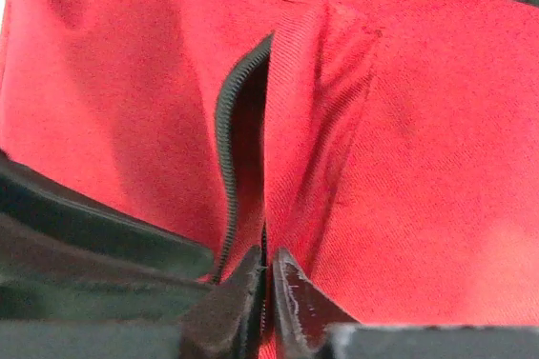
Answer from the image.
**If we only count the gripper's forward direction, how far is the red fabric at 462,159 from the fingertips (m)? Roughly is fine.**
Roughly 0.04m.

**If we only count the gripper's forward direction, how far is the black zipper at 257,56 from the fingertips (m)? Roughly is fine.**
Roughly 0.06m.

**is it lined up with the black zipper at 257,56 within 0.031m or not**
No.

**The red fabric at 462,159 sideways from the fingers: how far (m)? Roughly is fine.**
Right by 0.08m.

